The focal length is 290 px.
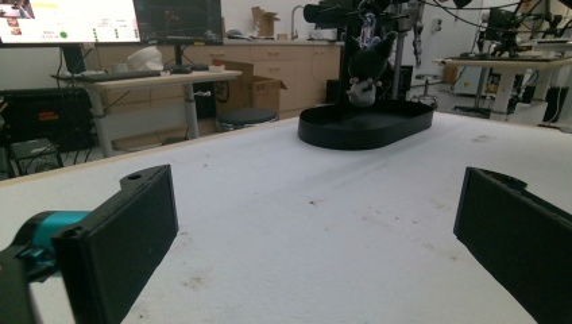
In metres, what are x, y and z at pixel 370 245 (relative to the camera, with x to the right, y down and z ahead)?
(0.062, 0.061, 0.216)

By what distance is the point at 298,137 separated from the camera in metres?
0.466

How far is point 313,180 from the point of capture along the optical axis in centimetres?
32.3

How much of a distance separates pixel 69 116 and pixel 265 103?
4.900ft

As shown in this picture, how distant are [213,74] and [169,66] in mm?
427

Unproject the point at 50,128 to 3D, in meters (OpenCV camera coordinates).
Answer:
(-1.767, -0.248, 2.176)

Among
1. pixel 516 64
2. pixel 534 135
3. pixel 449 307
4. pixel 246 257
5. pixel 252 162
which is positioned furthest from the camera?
pixel 516 64

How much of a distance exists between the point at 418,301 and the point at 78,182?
1.140 ft

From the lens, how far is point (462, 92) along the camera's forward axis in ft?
12.966

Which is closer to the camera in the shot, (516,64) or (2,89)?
(516,64)

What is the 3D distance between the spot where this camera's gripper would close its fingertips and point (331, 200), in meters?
0.172

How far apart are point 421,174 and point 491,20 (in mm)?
2503

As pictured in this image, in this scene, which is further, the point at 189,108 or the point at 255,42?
the point at 255,42

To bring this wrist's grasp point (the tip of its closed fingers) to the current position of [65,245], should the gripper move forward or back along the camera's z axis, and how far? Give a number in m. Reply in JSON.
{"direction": "back", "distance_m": 0.064}

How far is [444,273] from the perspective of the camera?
0.189 meters

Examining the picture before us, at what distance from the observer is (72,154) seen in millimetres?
2275

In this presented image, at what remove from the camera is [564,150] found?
16.24 inches

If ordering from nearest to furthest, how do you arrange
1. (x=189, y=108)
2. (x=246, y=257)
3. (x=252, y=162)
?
(x=246, y=257), (x=252, y=162), (x=189, y=108)

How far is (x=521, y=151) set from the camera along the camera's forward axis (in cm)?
40.4

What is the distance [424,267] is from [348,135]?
23.6 centimetres

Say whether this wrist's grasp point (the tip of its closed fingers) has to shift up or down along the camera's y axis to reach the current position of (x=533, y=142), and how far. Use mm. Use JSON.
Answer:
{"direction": "up", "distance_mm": 38}

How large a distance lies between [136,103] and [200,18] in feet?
2.377

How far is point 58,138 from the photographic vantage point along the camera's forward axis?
2217 mm

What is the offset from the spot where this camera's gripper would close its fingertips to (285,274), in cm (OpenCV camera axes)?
(-1.0, 6.6, 7.6)

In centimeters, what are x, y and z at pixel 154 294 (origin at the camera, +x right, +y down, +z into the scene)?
(-7.9, 8.0, 17.5)

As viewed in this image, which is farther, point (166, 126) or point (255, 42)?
point (255, 42)

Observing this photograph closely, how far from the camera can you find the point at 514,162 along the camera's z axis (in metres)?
0.369
